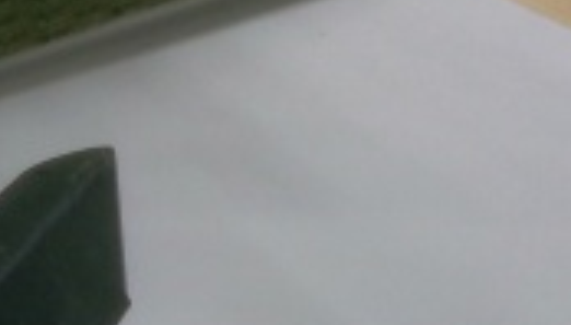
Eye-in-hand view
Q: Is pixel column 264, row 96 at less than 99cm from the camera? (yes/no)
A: Yes.
